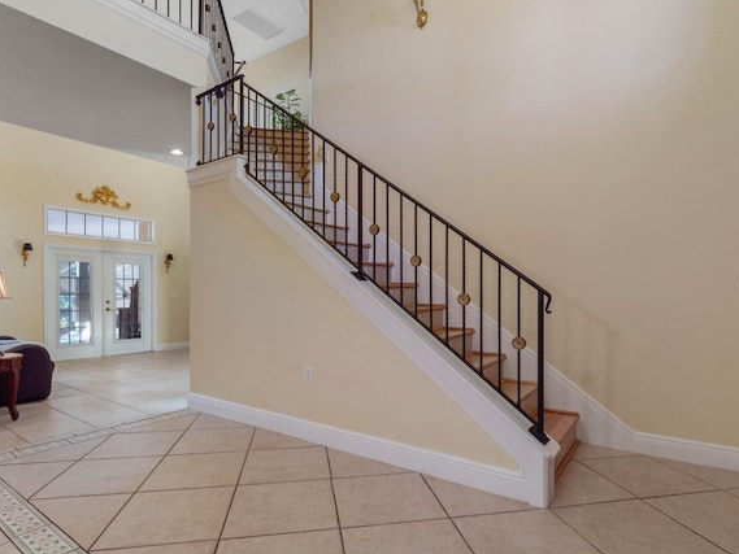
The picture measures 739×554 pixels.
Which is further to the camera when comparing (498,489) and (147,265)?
(147,265)

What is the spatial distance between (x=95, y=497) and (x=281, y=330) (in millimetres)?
1440

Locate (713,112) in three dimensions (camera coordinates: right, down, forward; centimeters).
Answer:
(215, -103, 254)

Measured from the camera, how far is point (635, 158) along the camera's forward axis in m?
2.76

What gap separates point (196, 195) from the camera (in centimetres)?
365

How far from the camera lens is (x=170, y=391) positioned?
14.7 ft

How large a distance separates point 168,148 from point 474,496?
563 cm

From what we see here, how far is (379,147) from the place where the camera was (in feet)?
12.9

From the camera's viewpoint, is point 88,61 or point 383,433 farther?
point 88,61

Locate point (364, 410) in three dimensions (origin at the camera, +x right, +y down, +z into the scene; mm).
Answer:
(-33, 876, 2620)

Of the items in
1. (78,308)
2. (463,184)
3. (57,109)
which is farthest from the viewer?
(78,308)

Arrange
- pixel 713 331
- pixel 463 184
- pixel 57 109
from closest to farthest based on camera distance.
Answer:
1. pixel 713 331
2. pixel 463 184
3. pixel 57 109

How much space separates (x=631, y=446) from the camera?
107 inches

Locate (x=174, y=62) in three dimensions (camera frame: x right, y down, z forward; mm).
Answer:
(-1849, -2031, 3893)

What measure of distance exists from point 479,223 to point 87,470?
3.19m

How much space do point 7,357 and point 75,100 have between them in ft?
8.65

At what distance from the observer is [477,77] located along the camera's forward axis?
3406 millimetres

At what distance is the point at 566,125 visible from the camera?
9.87ft

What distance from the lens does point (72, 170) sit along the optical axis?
659 centimetres

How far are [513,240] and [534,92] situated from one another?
114 cm

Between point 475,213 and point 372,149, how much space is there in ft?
4.20

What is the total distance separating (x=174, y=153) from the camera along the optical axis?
229 inches

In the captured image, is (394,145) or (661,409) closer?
(661,409)
